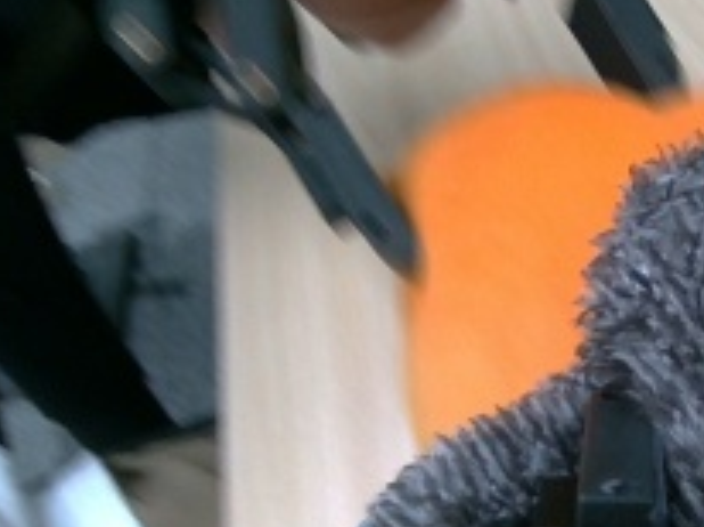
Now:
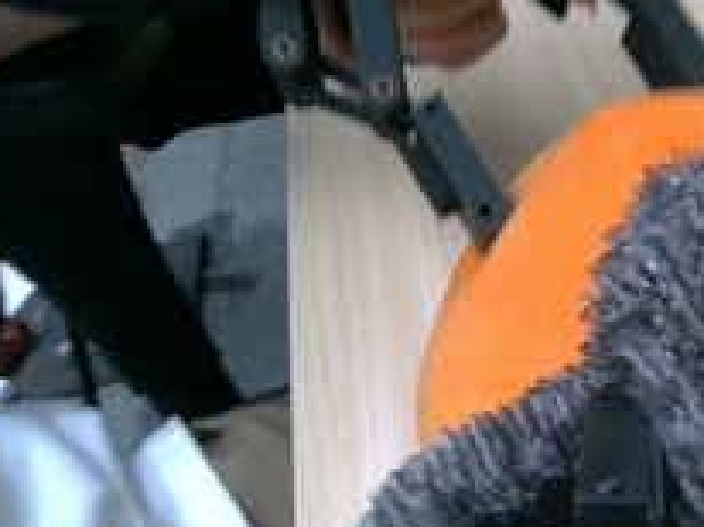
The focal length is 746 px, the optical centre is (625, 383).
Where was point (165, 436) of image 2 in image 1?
[80, 475]
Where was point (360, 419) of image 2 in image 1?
[301, 474]
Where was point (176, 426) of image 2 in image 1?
[91, 464]
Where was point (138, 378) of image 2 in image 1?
[49, 403]
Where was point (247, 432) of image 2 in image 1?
[172, 474]
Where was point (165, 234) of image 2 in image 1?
[87, 235]
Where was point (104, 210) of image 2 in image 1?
[9, 225]
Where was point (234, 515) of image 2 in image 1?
out of view
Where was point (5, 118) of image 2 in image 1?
out of view
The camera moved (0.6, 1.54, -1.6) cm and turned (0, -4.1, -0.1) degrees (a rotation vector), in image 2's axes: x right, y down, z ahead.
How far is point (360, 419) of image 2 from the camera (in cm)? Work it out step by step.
In image 1: (301, 474)
Lens distortion: small
Without the rotation = (301, 474) rotated by (0, 4.1, 0.1) degrees = (362, 471)
Parallax in y = 471 - 419 = 52 px
Pixels from centre = 471 - 383 = 88 px
Depth = (focal length * move down - pixels from centre * move ahead) / parallax = (746 * 1.54 - 88 * (-1.6)) / 52 = (1148.84 - (-140.8)) / 52 = 1289.64 / 52 = 24.8 cm
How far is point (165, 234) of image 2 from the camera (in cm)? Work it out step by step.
In image 1: (87, 235)
Lens distortion: small
Without the rotation = (87, 235) rotated by (0, 4.1, 0.1) degrees = (165, 241)
Parallax in y = 241 - 234 = 7 px, too small to triangulate
Depth by eye ≈ 147.0 cm
